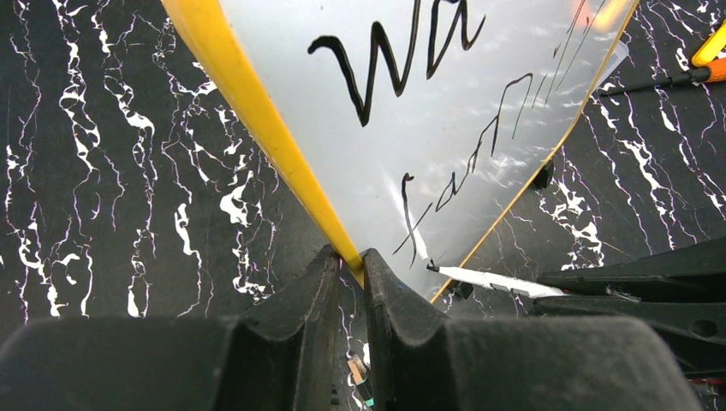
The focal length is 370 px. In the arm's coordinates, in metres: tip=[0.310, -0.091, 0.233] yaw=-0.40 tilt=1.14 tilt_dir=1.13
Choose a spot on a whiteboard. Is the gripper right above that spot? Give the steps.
Whiteboard: pixel (430, 92)
Where the gripper would land: (350, 253)
Offset right in the picture: about 0.021 m
Offset up in the picture: about 0.043 m
Picture right, in the arm's axes = (cos(yaw), sin(yaw)) = (cos(-0.40), sin(-0.40)) = (0.921, -0.389)
Picture up, in the arm's axes = (-sin(yaw), cos(yaw)) = (0.389, 0.921)
Move = offset right * picture right + offset up * picture up = 0.021 * (0.921, -0.389) + 0.043 * (0.389, 0.921) = (0.036, 0.031) m
New position = tip + move = (0.310, -0.091) + (0.036, 0.031) = (0.346, -0.060) m
Distance to move = sqrt(0.036^2 + 0.031^2) = 0.048 m
Lined up (within 0.02 m)? 0.048 >= 0.02, so no
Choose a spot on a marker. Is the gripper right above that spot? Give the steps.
Marker: pixel (495, 282)
Where the gripper would land: (350, 253)
Offset right in the picture: about 0.098 m
Offset up in the picture: about -0.006 m
Picture right, in the arm's axes = (cos(yaw), sin(yaw)) = (cos(-0.40), sin(-0.40)) = (0.921, -0.389)
Picture up, in the arm's axes = (-sin(yaw), cos(yaw)) = (0.389, 0.921)
Move = offset right * picture right + offset up * picture up = 0.098 * (0.921, -0.389) + (-0.006) * (0.389, 0.921) = (0.088, -0.044) m
New position = tip + move = (0.310, -0.091) + (0.088, -0.044) = (0.398, -0.135) m
Distance to move = sqrt(0.088^2 + (-0.044)^2) = 0.098 m
Lined up (within 0.02 m)? 0.098 >= 0.02, so no
